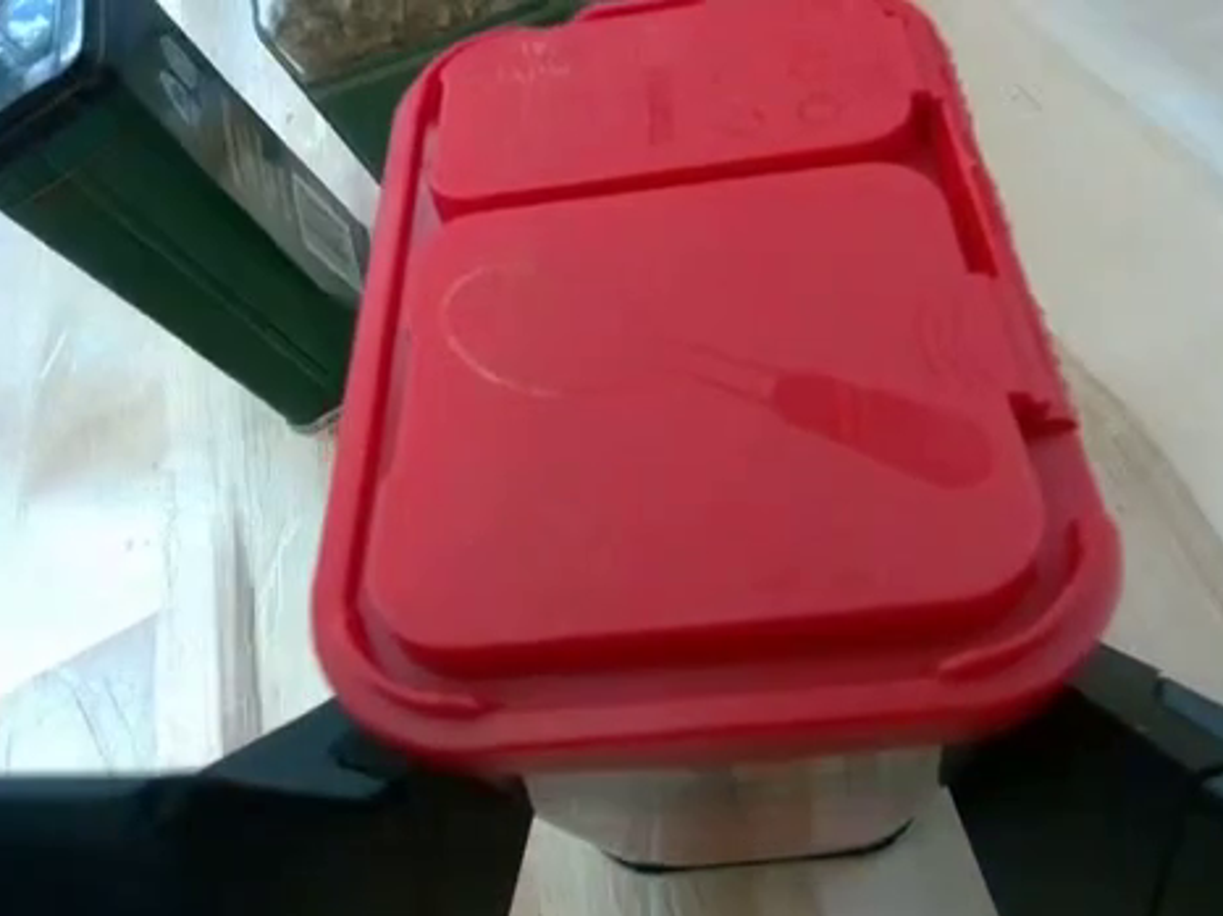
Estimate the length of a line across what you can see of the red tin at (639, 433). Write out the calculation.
True size: about 5.3 cm
Edges: (342, 433), (1077, 433)
Size in the image = 1077 - 342 = 735 px
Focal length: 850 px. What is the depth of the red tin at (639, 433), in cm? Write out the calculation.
Depth = focal length * true size / size in the image = 850 * 5.3 / 735 = 6.1 cm
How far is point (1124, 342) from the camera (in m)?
0.123
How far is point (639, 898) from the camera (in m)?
0.113
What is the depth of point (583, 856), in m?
0.117
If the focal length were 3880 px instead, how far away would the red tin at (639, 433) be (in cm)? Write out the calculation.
Depth = focal length * true size / size in the image = 3880 * 5.3 / 735 = 28.0 cm
